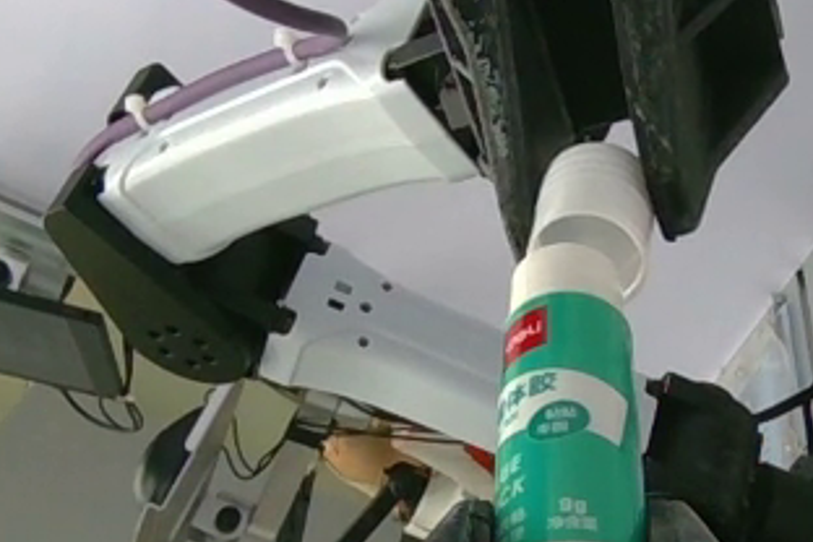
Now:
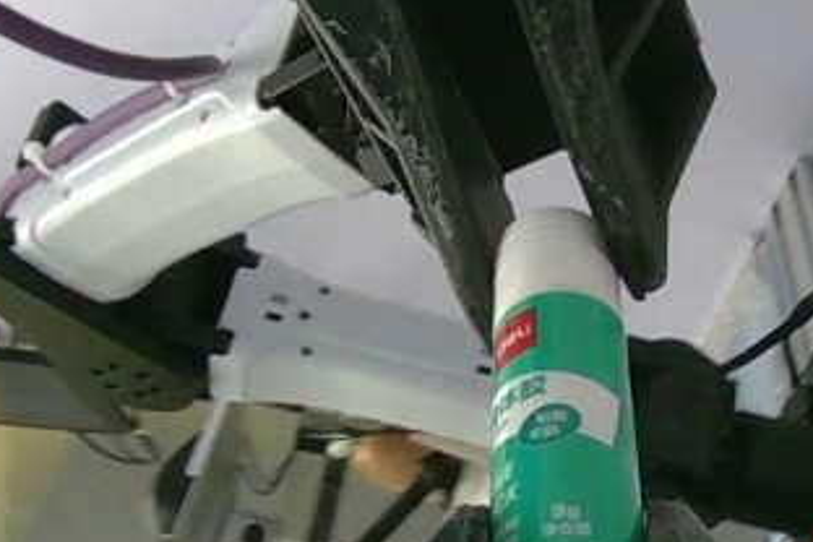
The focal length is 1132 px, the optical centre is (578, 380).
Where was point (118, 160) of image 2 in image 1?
[223, 119]
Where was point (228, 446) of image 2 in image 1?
[220, 426]
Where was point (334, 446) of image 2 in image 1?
[326, 441]
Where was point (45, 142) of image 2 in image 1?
[146, 96]
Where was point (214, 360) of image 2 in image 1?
[273, 338]
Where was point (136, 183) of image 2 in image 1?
[249, 152]
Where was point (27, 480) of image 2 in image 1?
out of view
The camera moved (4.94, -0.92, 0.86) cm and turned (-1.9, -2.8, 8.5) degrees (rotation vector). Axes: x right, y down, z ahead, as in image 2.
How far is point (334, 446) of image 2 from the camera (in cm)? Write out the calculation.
In image 1: (326, 441)
Lens distortion: small
Corrected for the turn = (326, 441) rotated by (1.9, 2.8, -8.5) degrees = (393, 435)
Disparity in x = 393 − 334 = 59 px
Pixels from centre = 393 − 578 = -185 px
Depth = (focal length × move right − pixels from centre × move ahead) / disparity = (1132 × 4.94 − (-185) × 0.86) / 59 = (5592.08 − (-159.1)) / 59 = 5751.18 / 59 = 97.5 cm
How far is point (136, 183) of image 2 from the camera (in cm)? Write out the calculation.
In image 1: (249, 152)
Lens distortion: small
Corrected for the turn = (249, 152) rotated by (1.9, 2.8, -8.5) degrees = (274, 163)
Disparity in x = 274 − 136 = 138 px
Pixels from centre = 274 − 578 = -304 px
Depth = (focal length × move right − pixels from centre × move ahead) / disparity = (1132 × 4.94 − (-304) × 0.86) / 138 = (5592.08 − (-261.44)) / 138 = 5853.52 / 138 = 42.4 cm
